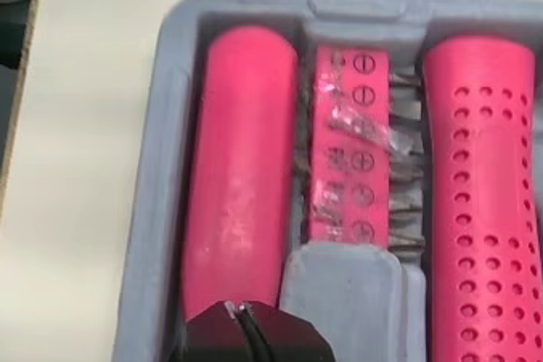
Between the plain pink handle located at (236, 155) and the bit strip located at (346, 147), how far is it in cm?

2.2

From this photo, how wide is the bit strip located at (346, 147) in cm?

1.6

